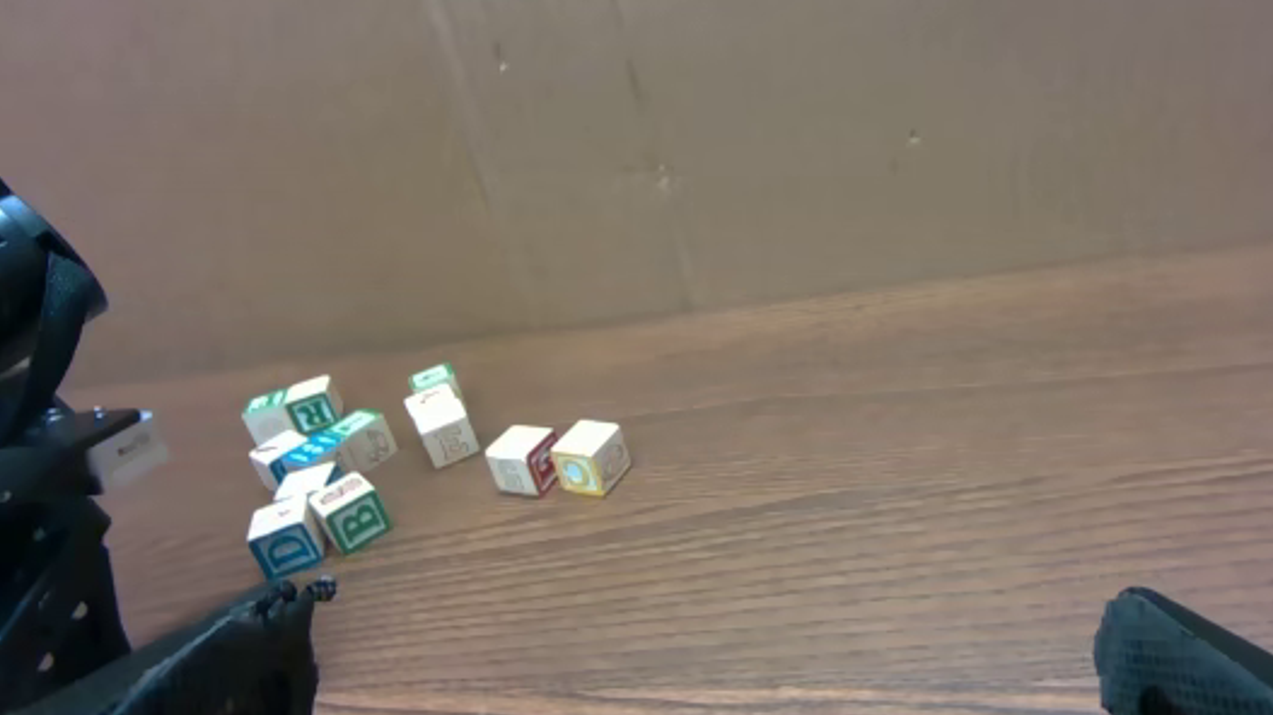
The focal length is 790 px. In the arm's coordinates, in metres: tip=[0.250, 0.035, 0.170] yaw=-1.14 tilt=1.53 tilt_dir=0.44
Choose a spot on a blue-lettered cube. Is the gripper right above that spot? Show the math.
Blue-lettered cube: pixel (283, 525)
Spot straight below the gripper: below the image
Gap right in the image ≈ -0.281 m
Gap up in the image ≈ 0.267 m
Image right, in the arm's axes = (cos(yaw), sin(yaw)) = (cos(-1.14), sin(-1.14)) = (0.418, -0.909)
Image up, in the arm's axes = (-sin(yaw), cos(yaw)) = (0.909, 0.418)
Move = gap right × image right + gap up × image up = -0.281 × (0.418, -0.909) + 0.267 × (0.909, 0.418) = (0.125, 0.367) m
New position = tip + move = (0.250, 0.035) + (0.125, 0.367) = (0.375, 0.402) m
Length of the move = √(0.125² + 0.367²) = 0.388 m
Lined up (within 0.02 m)? 0.388 ≥ 0.02, so no
